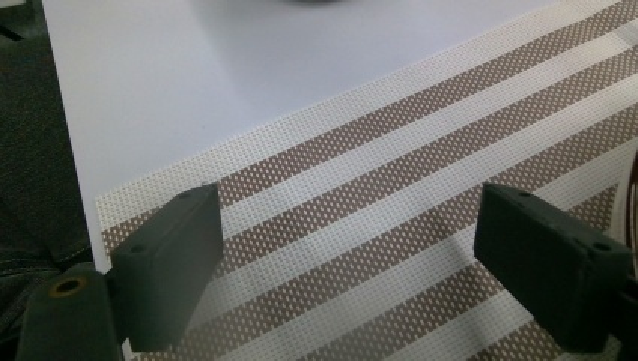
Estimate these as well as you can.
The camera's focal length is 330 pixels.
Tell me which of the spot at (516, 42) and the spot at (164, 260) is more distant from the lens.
The spot at (516, 42)
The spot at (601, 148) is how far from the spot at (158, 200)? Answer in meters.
0.172 m
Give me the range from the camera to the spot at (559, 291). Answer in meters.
0.065 m
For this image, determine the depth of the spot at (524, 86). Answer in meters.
0.140 m
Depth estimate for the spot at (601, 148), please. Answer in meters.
0.127 m
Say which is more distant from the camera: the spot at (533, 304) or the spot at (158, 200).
The spot at (158, 200)
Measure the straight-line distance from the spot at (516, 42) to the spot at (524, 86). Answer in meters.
0.024 m
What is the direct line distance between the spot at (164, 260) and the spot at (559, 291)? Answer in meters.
0.079 m
